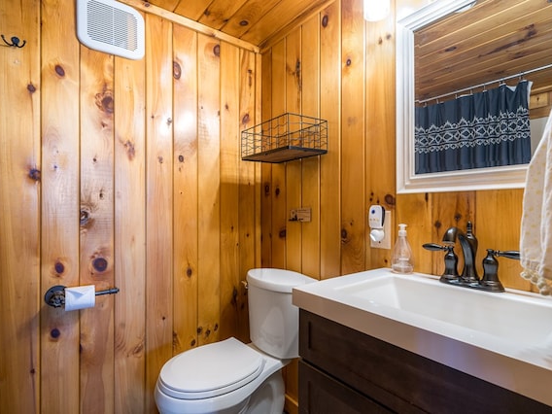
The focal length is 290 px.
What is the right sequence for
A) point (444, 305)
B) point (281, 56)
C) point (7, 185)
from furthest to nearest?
point (281, 56) → point (7, 185) → point (444, 305)

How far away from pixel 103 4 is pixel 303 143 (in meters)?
1.15

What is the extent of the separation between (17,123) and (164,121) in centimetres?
60

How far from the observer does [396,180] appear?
1.15 meters

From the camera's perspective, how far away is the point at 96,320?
1293 mm

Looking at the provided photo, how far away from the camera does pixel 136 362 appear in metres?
1.40

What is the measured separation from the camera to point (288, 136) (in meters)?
1.62

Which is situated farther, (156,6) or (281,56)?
(281,56)

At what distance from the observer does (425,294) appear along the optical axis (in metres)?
0.96

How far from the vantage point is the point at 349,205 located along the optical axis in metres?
1.32

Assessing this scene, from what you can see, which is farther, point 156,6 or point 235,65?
point 235,65

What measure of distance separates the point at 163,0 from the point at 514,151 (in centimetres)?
161

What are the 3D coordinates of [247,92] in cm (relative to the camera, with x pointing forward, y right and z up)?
(182, -18, 72)

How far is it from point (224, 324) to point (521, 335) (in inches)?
54.7

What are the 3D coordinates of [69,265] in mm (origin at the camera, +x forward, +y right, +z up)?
(1240, -911, -259)

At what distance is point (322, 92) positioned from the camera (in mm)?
1464

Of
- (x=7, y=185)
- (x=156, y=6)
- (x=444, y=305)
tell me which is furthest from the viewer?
(x=156, y=6)

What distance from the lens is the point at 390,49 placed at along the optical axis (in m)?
1.18

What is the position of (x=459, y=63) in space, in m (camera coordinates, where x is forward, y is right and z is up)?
(1.02, 0.63, 0.49)

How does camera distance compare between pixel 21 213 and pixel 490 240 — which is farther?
pixel 21 213

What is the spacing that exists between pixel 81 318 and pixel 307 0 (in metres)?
1.86

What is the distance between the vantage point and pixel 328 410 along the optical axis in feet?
2.60

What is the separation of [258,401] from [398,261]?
94cm
